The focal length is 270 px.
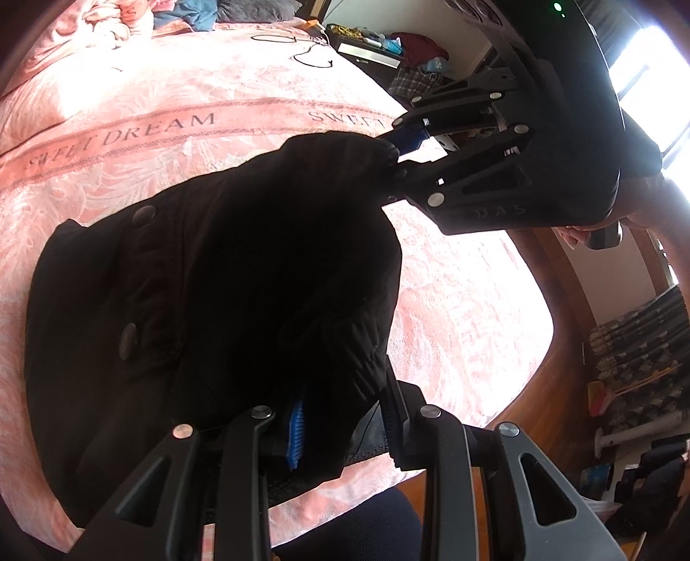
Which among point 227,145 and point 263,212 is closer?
point 263,212

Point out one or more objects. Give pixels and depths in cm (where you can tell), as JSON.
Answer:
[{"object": "pink bedspread", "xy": [216, 86], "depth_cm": 37.0}, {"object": "black pants", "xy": [224, 276]}, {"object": "bright window", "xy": [647, 74]}]

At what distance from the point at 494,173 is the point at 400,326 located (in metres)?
0.212

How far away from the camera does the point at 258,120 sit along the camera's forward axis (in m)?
0.354

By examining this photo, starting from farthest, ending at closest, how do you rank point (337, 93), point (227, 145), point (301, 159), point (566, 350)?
1. point (566, 350)
2. point (337, 93)
3. point (227, 145)
4. point (301, 159)

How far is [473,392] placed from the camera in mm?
268

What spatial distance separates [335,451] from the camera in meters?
0.098

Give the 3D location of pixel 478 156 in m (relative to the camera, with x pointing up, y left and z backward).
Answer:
(0.056, -0.054, -0.087)

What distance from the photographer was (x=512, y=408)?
927mm

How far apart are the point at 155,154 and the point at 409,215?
14.95 inches

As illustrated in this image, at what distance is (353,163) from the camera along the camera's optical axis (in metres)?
0.111

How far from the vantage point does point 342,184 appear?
111 mm

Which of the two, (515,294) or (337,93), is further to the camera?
(337,93)

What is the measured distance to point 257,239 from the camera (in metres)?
0.116

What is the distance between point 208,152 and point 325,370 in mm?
335

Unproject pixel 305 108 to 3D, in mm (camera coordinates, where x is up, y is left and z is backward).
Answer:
(357, 76, -417)

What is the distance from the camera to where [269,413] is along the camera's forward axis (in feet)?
0.246

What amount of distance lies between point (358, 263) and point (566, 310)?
2.145 metres
